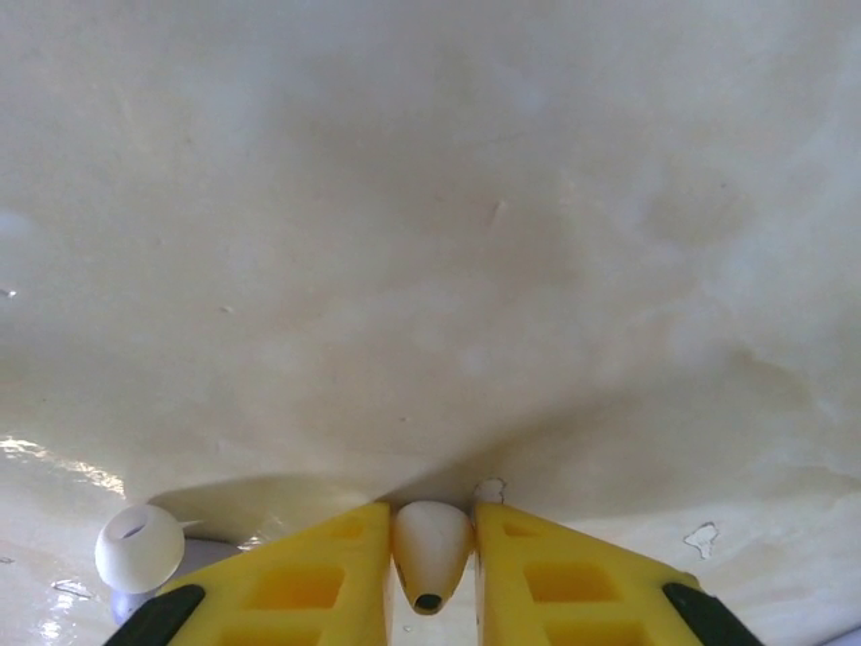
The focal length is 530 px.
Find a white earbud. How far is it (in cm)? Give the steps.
Location: (431, 548)
Edge pixels: (433, 502), (433, 614)
Size in the image = 614 − 502 = 112 px
Actual size ≈ 1.7 cm
Distance from the camera = focal length × actual size / size in the image = 530 × 1.7 / 112 = 8.0 cm
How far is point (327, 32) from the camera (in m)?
0.043
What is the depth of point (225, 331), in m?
0.062
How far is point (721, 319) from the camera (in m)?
0.068
